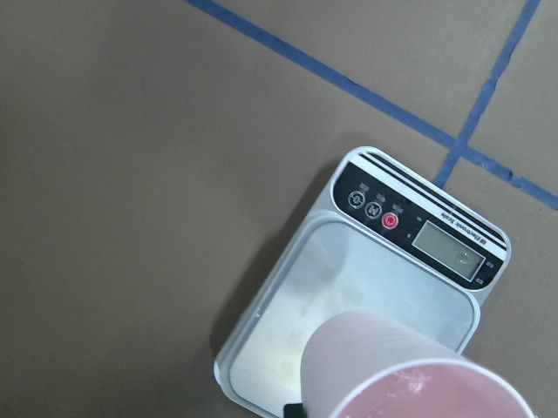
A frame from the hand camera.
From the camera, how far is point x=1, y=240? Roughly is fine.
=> I'd estimate 29 centimeters.
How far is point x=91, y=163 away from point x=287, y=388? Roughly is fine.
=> Around 21 centimeters, point to point.
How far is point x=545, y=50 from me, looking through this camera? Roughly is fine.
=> Roughly 31 centimeters.
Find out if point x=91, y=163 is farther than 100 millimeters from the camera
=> Yes.
